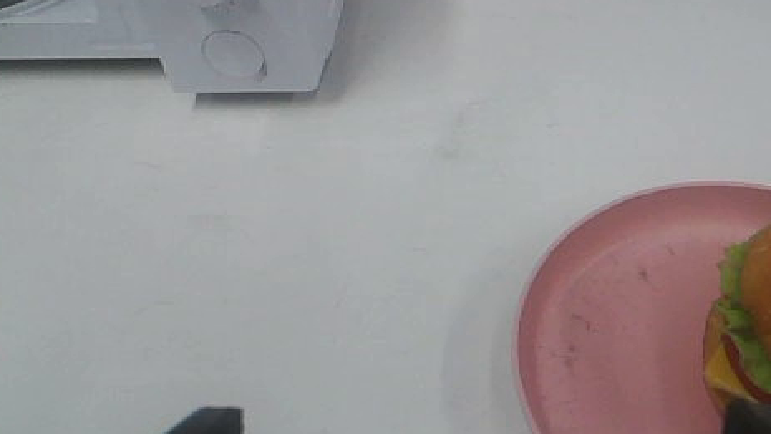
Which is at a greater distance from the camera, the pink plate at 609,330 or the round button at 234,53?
The round button.
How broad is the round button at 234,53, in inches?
1.4 in.
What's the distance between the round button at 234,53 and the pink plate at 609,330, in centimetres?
28.1 cm.
